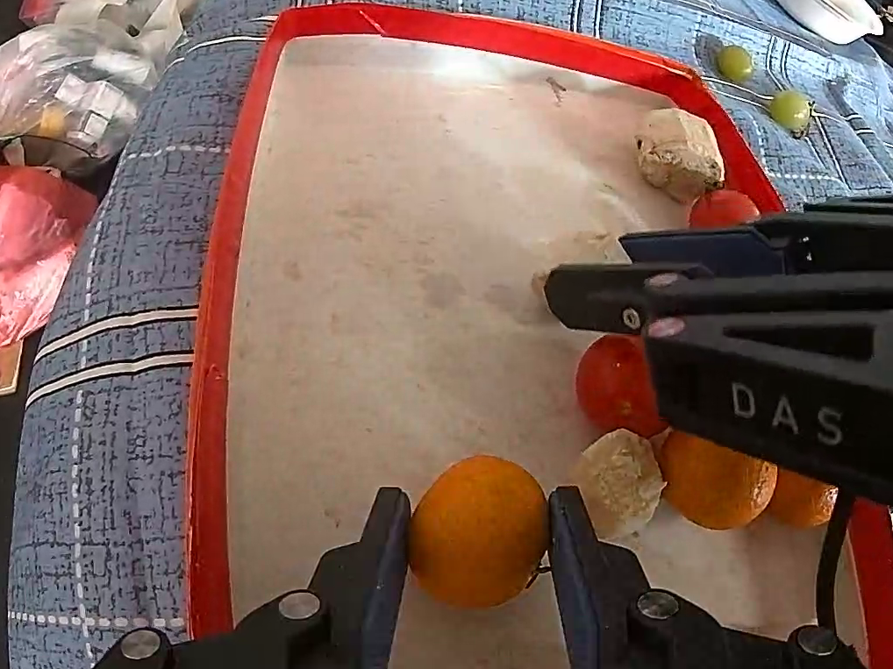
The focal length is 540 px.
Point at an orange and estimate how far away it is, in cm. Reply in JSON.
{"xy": [476, 545], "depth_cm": 10.6}
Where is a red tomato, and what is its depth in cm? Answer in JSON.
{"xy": [715, 209], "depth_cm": 18.8}
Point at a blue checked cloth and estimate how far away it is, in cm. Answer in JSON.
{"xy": [101, 486], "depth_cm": 11.9}
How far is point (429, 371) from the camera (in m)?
0.157
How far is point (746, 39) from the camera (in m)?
0.293
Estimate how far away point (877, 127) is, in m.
0.336
